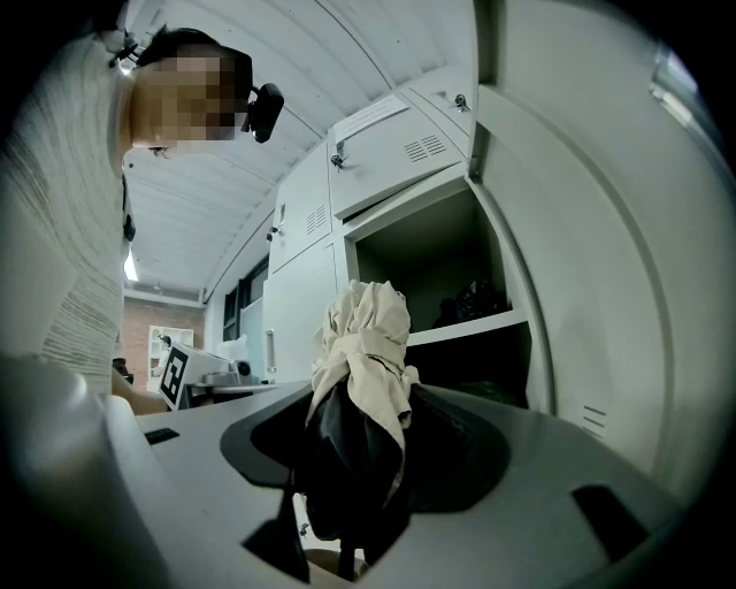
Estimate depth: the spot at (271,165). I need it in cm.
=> Roughly 130.5 cm.
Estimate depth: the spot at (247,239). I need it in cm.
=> Roughly 198.4 cm.
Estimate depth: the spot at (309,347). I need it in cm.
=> Roughly 32.6 cm.
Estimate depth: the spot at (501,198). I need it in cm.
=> Roughly 16.9 cm.
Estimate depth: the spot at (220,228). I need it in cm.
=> Roughly 182.7 cm.
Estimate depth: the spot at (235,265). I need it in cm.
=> Roughly 237.9 cm.
